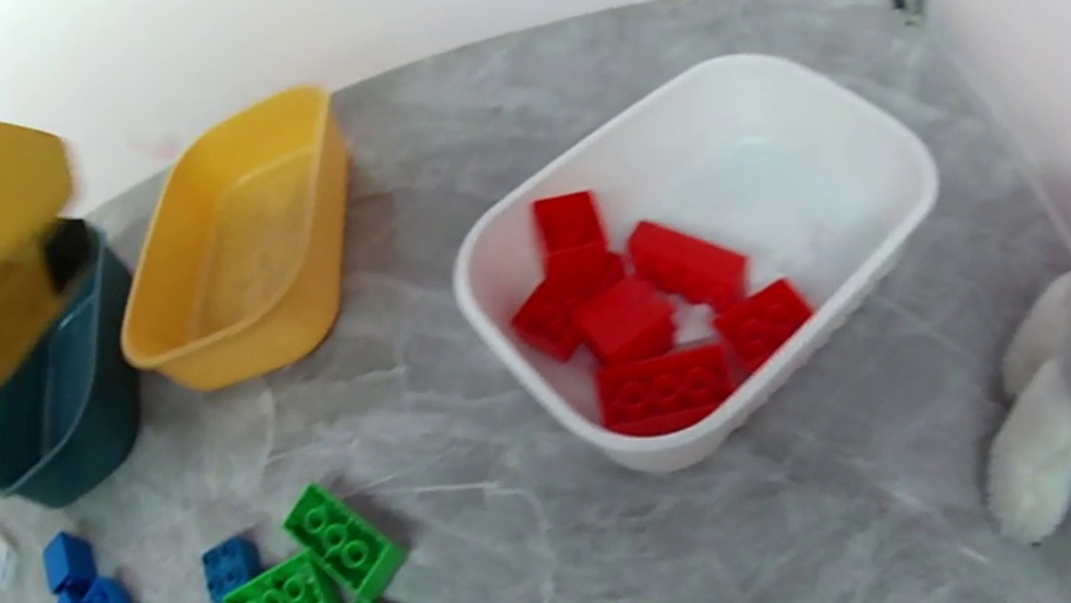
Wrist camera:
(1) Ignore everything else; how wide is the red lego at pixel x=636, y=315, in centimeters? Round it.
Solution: 5 centimeters
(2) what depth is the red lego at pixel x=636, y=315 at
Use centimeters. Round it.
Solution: 31 centimeters
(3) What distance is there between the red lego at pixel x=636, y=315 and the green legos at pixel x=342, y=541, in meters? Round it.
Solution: 0.18 meters
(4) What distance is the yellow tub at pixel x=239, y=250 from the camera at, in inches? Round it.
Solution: 18 inches
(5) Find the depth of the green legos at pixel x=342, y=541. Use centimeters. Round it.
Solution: 30 centimeters
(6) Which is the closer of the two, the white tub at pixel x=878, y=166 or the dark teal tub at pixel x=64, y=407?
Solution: The white tub
